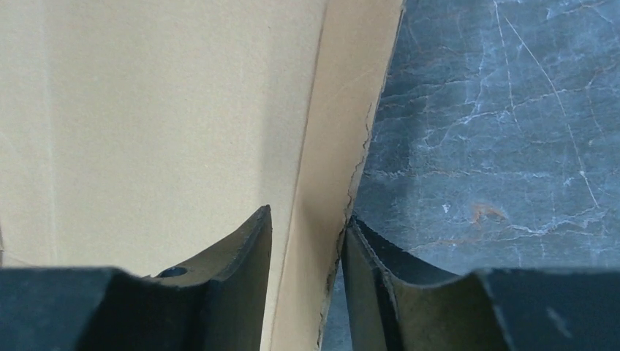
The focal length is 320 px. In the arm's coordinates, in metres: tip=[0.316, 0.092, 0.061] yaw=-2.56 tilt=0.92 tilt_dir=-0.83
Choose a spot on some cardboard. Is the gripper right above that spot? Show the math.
Cardboard: at (158, 105)
Spot straight below the gripper: (322, 204)
Gap right in the image ≈ -0.106 m
Gap up in the image ≈ 0.064 m
Image right, in the arm's axes = (cos(yaw), sin(yaw)) = (cos(-2.56), sin(-2.56)) = (-0.836, -0.549)
Image up, in the arm's axes = (-sin(yaw), cos(yaw)) = (0.549, -0.836)
Move = gap right * image right + gap up * image up = -0.106 * (-0.836, -0.549) + 0.064 * (0.549, -0.836) = (0.124, 0.005) m
New position = tip + move = (0.316, 0.092) + (0.124, 0.005) = (0.440, 0.097) m
Length of the move = sqrt(0.124^2 + 0.005^2) = 0.124 m
Lined up (within 0.02 m)? 0.124 >= 0.02, so no
